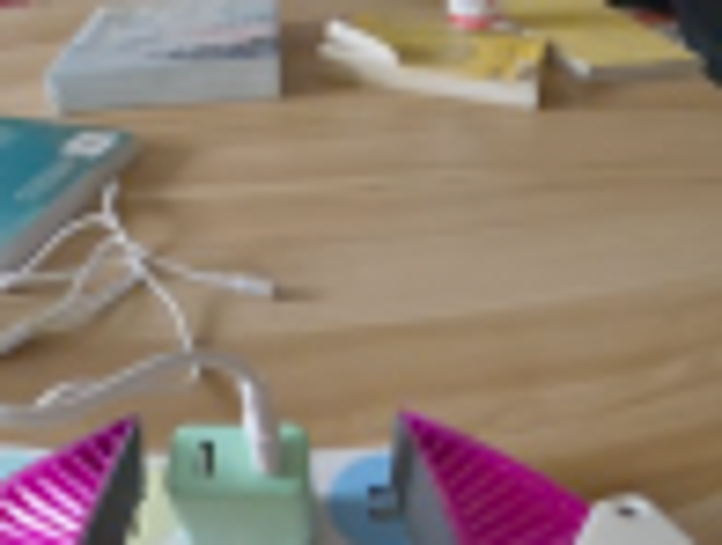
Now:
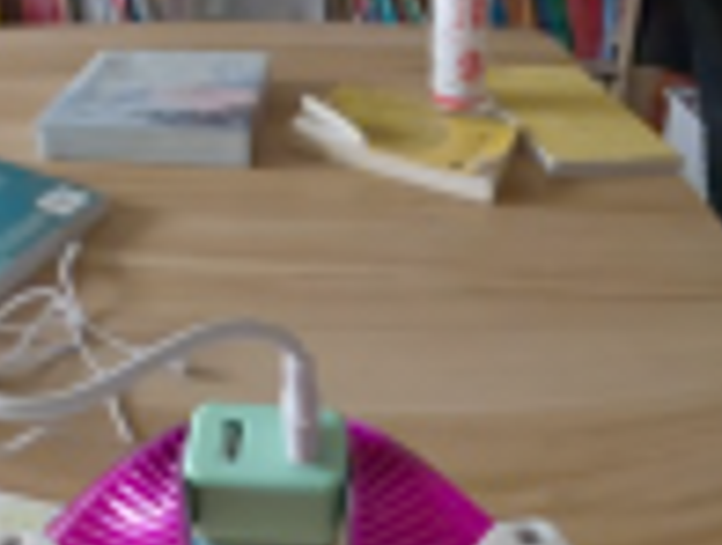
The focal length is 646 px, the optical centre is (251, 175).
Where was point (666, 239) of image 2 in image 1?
[710, 129]
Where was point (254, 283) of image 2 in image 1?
[318, 201]
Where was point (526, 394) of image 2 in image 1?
[630, 274]
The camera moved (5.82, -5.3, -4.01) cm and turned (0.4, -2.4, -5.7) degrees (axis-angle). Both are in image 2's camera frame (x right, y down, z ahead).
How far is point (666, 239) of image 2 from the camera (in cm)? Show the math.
In image 1: (710, 129)
Lens distortion: too large to triangulate
Estimated depth ≈ 48.5 cm
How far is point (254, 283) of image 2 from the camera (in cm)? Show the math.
In image 1: (318, 201)
Lens distortion: small
Corrected for the turn = (318, 201) rotated by (-0.4, 2.4, 5.7) degrees = (342, 214)
Shift in x = 342 − 254 = 88 px
Pixels from centre = 342 − 251 = 91 px
Depth = (focal length × move right − pixels from centre × move ahead) ÷ shift = (646 × 5.82 − 91 × (-4.01)) ÷ 88 = (3759.72 − (-364.91)) ÷ 88 = 4124.63 ÷ 88 = 46.9 cm
